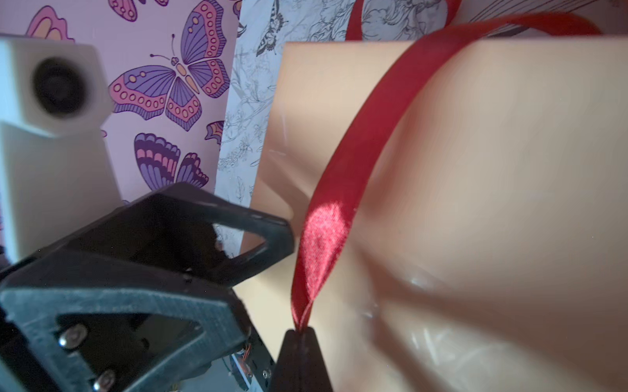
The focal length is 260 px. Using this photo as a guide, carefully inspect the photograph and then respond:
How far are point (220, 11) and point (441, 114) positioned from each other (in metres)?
0.649

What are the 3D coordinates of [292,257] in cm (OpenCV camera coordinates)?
(-1.1, 3.0, 13.6)

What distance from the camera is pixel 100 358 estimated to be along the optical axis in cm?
9.3

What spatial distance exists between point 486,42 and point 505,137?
23mm

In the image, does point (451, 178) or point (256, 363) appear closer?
point (451, 178)

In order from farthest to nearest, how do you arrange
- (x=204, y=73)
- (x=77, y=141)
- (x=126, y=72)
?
(x=204, y=73) > (x=126, y=72) > (x=77, y=141)

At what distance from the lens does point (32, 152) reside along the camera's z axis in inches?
3.81

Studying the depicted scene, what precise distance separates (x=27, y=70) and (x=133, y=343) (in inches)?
4.08

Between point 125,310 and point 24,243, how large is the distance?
0.195ft

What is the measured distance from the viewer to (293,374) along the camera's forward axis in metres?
0.072

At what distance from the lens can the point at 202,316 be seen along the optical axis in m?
0.083

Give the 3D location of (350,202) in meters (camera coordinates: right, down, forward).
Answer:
(0.012, 0.002, 0.087)

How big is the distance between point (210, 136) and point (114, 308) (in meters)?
0.595

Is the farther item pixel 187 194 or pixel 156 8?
pixel 156 8

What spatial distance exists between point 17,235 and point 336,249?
0.410ft

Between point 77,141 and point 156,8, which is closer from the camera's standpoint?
point 77,141

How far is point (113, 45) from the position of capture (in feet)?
1.521

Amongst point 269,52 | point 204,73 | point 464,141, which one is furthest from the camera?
point 204,73

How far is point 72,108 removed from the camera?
0.105 m

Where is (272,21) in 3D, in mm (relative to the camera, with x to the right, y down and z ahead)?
(-68, -261, 418)

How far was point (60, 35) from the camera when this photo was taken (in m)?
0.416

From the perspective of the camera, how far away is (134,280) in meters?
0.083

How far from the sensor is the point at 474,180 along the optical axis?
68 mm
